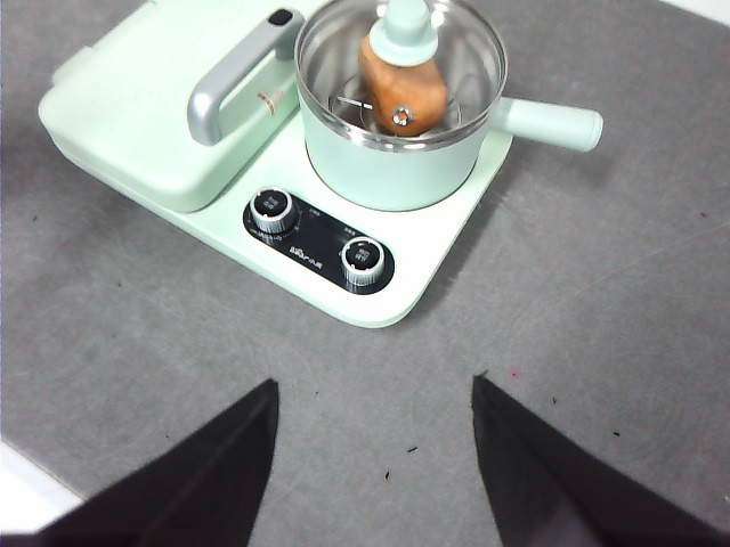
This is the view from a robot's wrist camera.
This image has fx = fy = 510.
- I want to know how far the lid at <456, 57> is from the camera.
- 42 cm
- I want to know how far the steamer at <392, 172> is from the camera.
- 38 cm
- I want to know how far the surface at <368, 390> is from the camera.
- 42 cm
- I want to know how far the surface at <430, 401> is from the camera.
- 42 cm
